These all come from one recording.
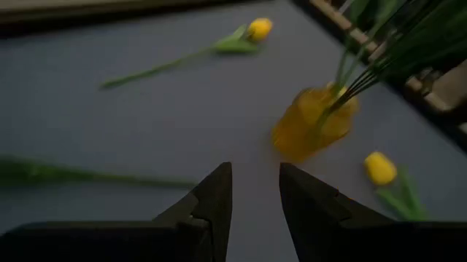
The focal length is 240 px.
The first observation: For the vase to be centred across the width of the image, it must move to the left.
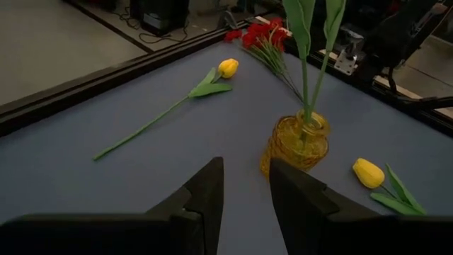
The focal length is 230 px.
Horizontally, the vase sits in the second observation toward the right.
